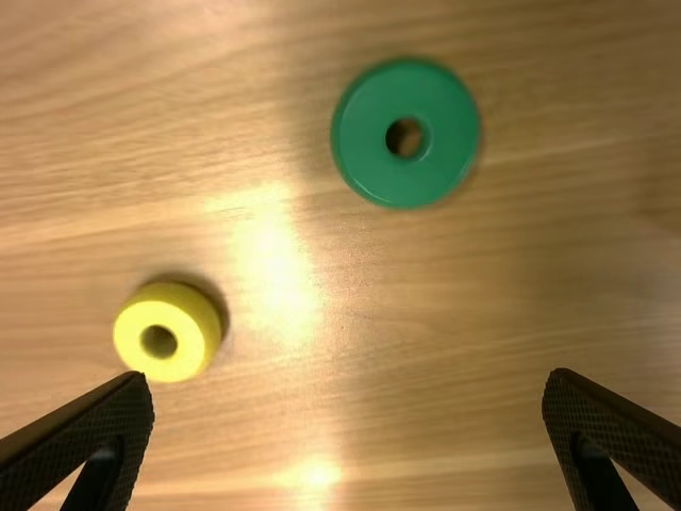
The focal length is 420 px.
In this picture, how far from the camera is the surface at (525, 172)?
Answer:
17.7 centimetres.
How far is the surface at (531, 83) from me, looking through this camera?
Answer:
16.5 centimetres.
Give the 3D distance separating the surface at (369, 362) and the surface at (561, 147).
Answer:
13.3 centimetres.
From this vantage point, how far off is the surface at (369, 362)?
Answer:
21.2 centimetres.
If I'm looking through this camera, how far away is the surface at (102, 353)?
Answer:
21.9 centimetres.
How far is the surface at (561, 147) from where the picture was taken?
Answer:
17.3 centimetres.
